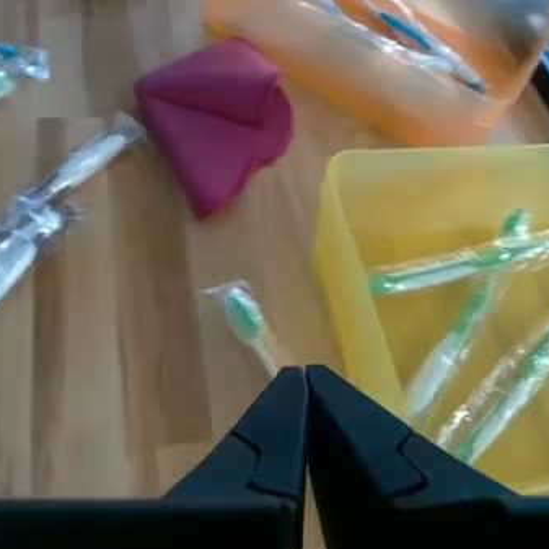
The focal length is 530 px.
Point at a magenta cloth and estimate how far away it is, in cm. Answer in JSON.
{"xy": [212, 98], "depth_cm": 35.7}
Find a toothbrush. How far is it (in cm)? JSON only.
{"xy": [245, 318], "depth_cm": 28.4}
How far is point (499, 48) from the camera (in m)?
0.46
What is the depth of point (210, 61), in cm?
36.8
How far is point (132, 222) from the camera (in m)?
0.32
